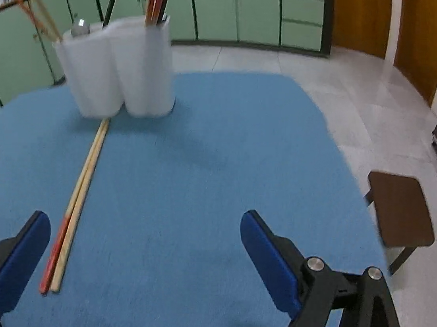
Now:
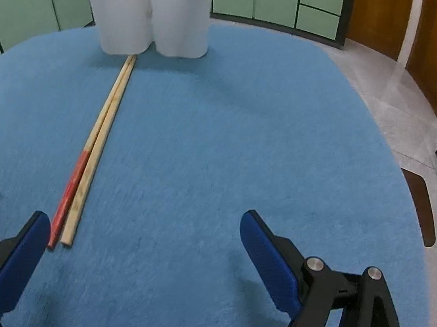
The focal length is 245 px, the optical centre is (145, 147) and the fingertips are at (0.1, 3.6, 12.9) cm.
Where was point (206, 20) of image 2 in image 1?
[170, 76]
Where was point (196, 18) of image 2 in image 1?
[159, 77]
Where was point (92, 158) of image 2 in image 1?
[71, 223]
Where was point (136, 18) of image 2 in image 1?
[106, 84]
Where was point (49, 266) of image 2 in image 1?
[43, 305]
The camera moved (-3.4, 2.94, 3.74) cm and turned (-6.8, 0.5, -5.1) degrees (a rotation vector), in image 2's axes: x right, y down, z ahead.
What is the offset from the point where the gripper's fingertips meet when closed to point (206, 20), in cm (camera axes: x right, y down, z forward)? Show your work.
Same point in image 1: (170, 76)
Lens distortion: too large to triangulate
Depth ≈ 24.2 cm
Right of the camera ≈ 6.9 cm
Down from the camera ≈ -14.3 cm
Offset = (right, down, depth) - fingertips = (6.9, -14.3, 24.2) - (0.1, 3.6, 12.9) = (6.8, -17.9, 11.3) cm
Would closing now pinch that exact spot? no
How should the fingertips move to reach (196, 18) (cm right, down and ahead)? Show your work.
Same point in image 1: (159, 77)
Lens distortion: too large to triangulate
Depth ≈ 23.8 cm
Right of the camera ≈ 5.6 cm
Down from the camera ≈ -14.3 cm
Offset = (right, down, depth) - fingertips = (5.6, -14.3, 23.8) - (0.1, 3.6, 12.9) = (5.5, -17.9, 10.9) cm
Would closing now pinch that exact spot? no
